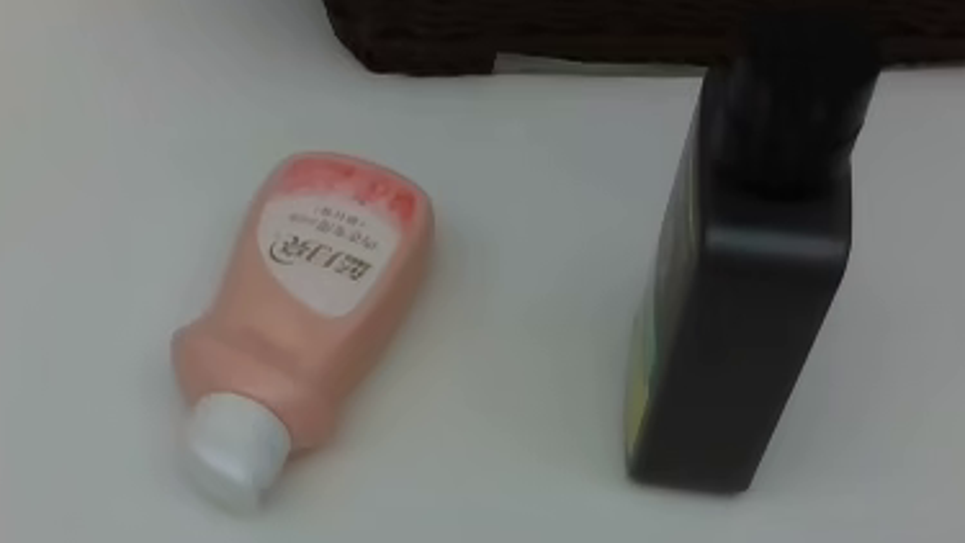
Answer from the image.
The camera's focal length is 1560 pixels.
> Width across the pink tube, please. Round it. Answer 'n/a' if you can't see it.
5 centimeters.
